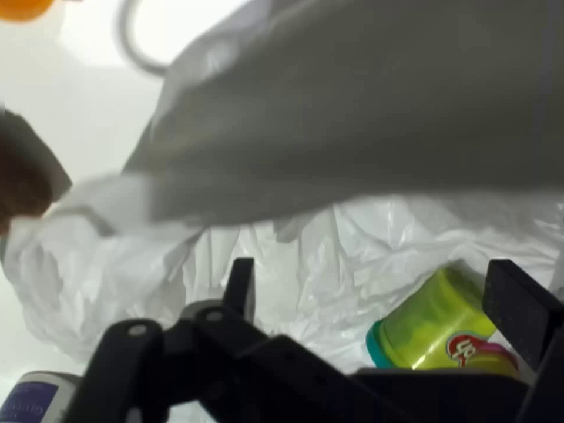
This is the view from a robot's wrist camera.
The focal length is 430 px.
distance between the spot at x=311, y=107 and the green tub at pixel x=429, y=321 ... 12 cm
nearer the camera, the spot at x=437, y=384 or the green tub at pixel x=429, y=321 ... the spot at x=437, y=384
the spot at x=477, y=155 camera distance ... 19 cm
